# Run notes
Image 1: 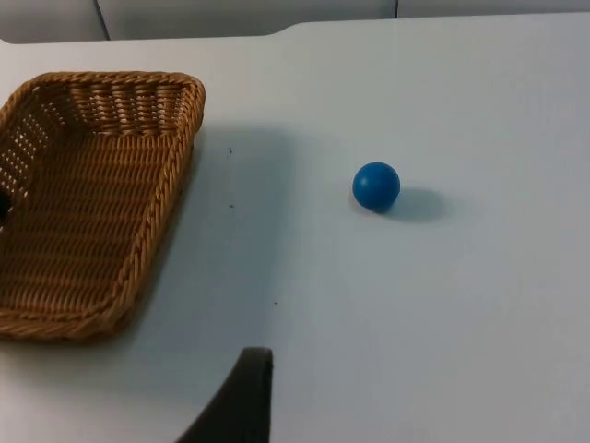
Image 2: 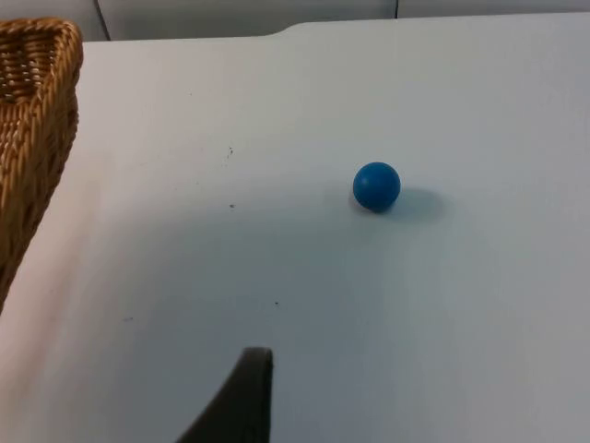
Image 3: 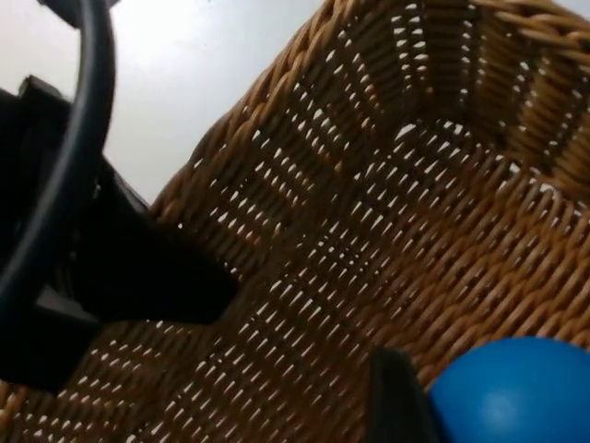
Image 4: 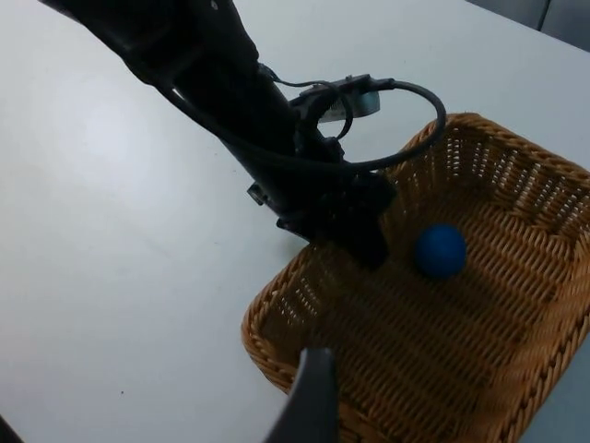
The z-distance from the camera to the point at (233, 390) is 45.7 cm.
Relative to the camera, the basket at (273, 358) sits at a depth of 40.1 cm.
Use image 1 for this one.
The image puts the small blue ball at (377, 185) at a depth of 49.5 cm.
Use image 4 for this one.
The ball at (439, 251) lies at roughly 45.3 cm from the camera.
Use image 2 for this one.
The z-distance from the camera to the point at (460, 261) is 48.2 cm.
